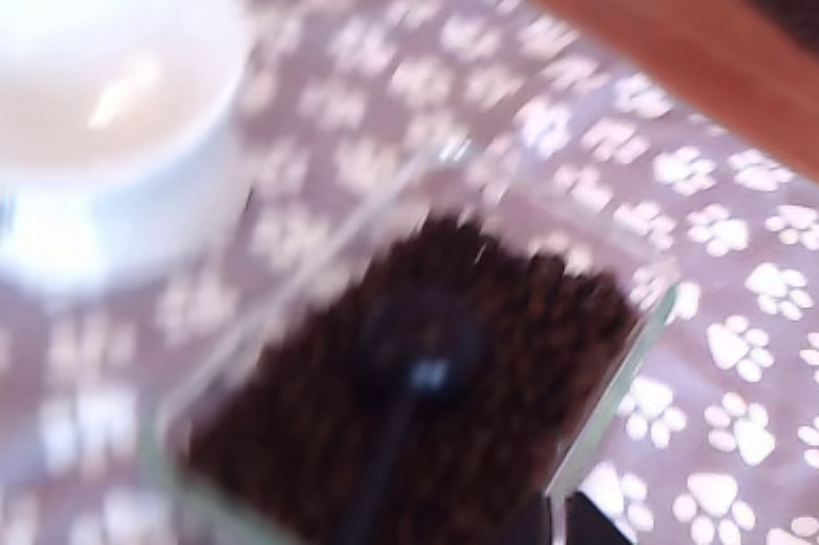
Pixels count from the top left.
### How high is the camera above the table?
It's 0.316 m up.

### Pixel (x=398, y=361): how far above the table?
It's 0.062 m up.

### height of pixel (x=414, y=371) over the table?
Its height is 0.062 m.

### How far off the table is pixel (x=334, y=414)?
It's 0.041 m up.

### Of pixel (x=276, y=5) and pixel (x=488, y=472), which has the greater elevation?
It's pixel (x=488, y=472).

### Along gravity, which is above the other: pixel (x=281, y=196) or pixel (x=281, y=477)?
Pixel (x=281, y=477) is higher.

